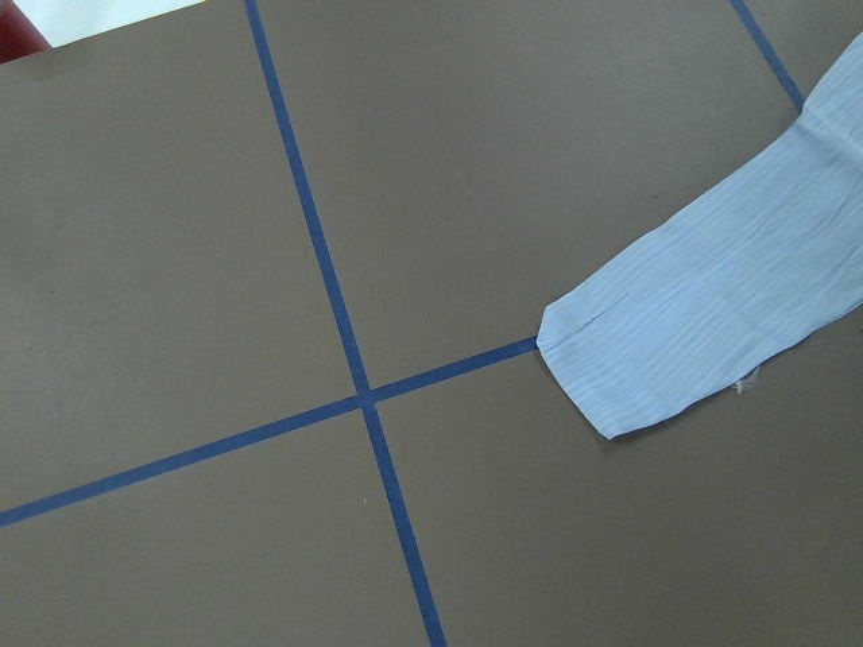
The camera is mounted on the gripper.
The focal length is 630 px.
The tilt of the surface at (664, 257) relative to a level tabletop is 5°.
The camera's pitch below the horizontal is 72°.
